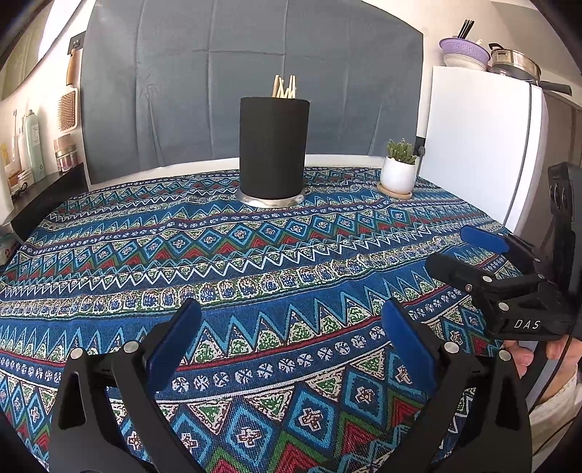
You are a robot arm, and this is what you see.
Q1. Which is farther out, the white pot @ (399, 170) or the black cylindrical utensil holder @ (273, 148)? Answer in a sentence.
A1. The white pot lies farther out.

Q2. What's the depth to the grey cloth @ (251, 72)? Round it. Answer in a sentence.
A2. Its depth is about 47 cm.

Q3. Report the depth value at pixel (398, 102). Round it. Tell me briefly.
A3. Close to 67 cm.

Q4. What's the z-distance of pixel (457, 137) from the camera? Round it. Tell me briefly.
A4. Somewhere near 64 cm.

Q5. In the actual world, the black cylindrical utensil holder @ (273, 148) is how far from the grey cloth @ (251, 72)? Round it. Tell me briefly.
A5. ~38 cm

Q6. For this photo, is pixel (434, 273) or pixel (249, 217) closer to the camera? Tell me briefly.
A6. Looks like pixel (434, 273).

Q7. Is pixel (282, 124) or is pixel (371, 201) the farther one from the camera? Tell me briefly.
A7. Farther: pixel (371, 201)

